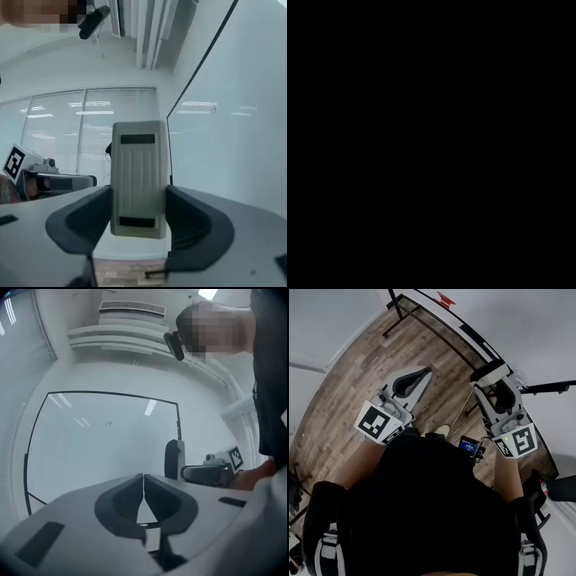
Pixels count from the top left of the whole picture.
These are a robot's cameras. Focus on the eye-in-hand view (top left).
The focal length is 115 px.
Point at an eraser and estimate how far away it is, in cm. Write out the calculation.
Position in the image: (139, 175)
Endpoints: (111, 178), (167, 179)
Span in pixels = sqrt((167 - 111)**2 + (179 - 178)**2) = 56 px
Real span ~ 3.9 cm
Depth = focal length * real span / span in pixels = 115 * 3.9 / 56 = 8.0 cm
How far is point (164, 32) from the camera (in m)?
1.222
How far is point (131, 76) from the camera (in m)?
1.770
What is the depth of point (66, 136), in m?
1.506
